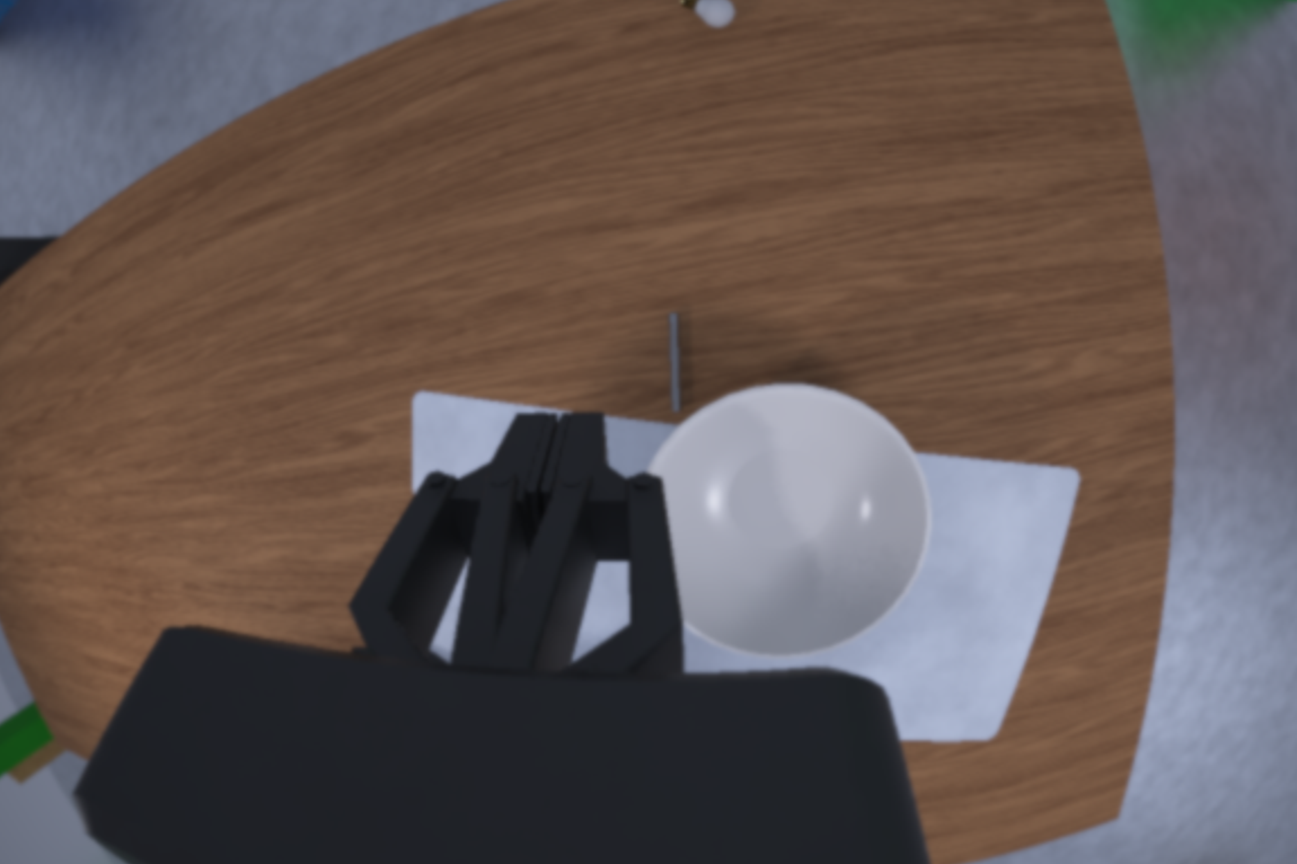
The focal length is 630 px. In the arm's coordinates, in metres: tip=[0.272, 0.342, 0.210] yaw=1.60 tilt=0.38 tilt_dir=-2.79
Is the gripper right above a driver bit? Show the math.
Driver bit: at (675, 362)
Going straight down, the gripper lands at: (683, 341)
Error right in the picture: about -0.005 m
Error up in the picture: about -0.014 m
Picture right, in the arm's axes = (cos(yaw), sin(yaw)) = (cos(1.60), sin(1.60)) = (-0.029, 1.000)
Picture up, in the arm's axes = (-sin(yaw), cos(yaw)) = (-1.000, -0.029)
Move = error right * picture right + error up * picture up = -0.005 * (-0.029, 1.000) + (-0.014) * (-1.000, -0.029) = (0.014, -0.005) m
Target = tip + move = (0.272, 0.342) + (0.014, -0.005) = (0.286, 0.337) m
Distance to move = sqrt(0.014^2 + (-0.005)^2) = 0.015 m
Lined up (within 0.02 m)? 0.015 < 0.02, so yes
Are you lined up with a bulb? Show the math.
Bulb: at (709, 7)
Going straight down, the gripper lands at: (683, 341)
Error right in the picture: about 0.024 m
Error up in the picture: about 0.232 m
Picture right, in the arm's axes = (cos(yaw), sin(yaw)) = (cos(1.60), sin(1.60)) = (-0.029, 1.000)
Picture up, in the arm's axes = (-sin(yaw), cos(yaw)) = (-1.000, -0.029)
Move = error right * picture right + error up * picture up = 0.024 * (-0.029, 1.000) + 0.232 * (-1.000, -0.029) = (-0.233, 0.017) m
Target = tip + move = (0.272, 0.342) + (-0.233, 0.017) = (0.039, 0.359) m
Distance to move = sqrt((-0.233)^2 + 0.017^2) = 0.234 m
Lined up (within 0.02 m)? 0.234 >= 0.02, so no
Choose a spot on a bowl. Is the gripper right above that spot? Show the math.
Bowl: at (792, 519)
Going straight down, the gripper lands at: (683, 341)
Error right in the picture: about 0.077 m
Error up in the picture: about -0.128 m
Picture right, in the arm's axes = (cos(yaw), sin(yaw)) = (cos(1.60), sin(1.60)) = (-0.029, 1.000)
Picture up, in the arm's axes = (-sin(yaw), cos(yaw)) = (-1.000, -0.029)
Move = error right * picture right + error up * picture up = 0.077 * (-0.029, 1.000) + (-0.128) * (-1.000, -0.029) = (0.126, 0.081) m
Target = tip + move = (0.272, 0.342) + (0.126, 0.081) = (0.398, 0.423) m
Distance to move = sqrt(0.126^2 + 0.081^2) = 0.150 m
Lined up (within 0.02 m)? 0.150 >= 0.02, so no
